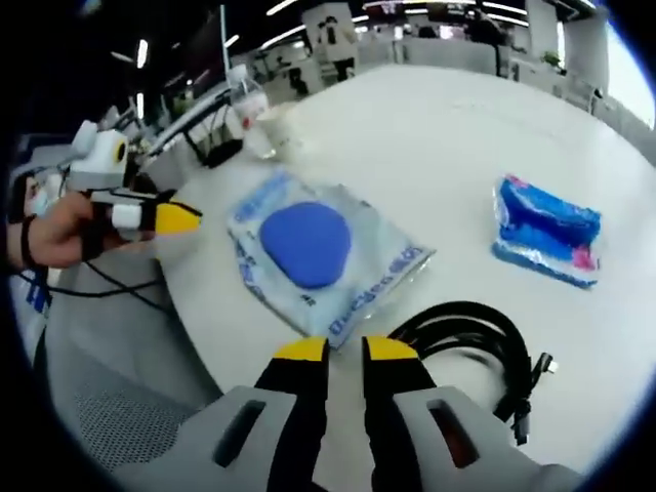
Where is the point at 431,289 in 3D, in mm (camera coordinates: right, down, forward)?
(68, 36, 147)

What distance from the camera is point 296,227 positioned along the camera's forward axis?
0.672 ft

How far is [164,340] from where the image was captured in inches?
6.69

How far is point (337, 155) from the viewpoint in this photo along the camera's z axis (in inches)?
11.65

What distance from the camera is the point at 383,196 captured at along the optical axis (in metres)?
0.219

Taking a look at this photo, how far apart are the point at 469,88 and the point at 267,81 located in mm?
4712

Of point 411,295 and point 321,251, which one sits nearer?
point 411,295

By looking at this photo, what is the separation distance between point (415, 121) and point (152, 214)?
39.9 centimetres

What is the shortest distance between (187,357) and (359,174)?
28.5 cm

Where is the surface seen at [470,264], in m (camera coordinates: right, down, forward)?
(0.105, 0.019, 0.149)

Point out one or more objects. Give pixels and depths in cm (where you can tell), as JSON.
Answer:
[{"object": "blue snack pack", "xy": [547, 233]}, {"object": "water bottle", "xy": [246, 97]}, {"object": "mesh chair", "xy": [114, 409]}, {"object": "coiled black cable", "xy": [480, 343]}, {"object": "paper cup", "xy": [272, 127], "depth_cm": 26.7}]

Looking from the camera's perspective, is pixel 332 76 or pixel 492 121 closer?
pixel 492 121

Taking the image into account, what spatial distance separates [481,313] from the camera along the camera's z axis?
11.9 cm

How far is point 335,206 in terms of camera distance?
21.4cm

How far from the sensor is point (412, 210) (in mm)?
198

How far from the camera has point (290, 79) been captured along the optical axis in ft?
11.221

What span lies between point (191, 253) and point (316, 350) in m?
0.256

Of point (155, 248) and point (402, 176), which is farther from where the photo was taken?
point (155, 248)
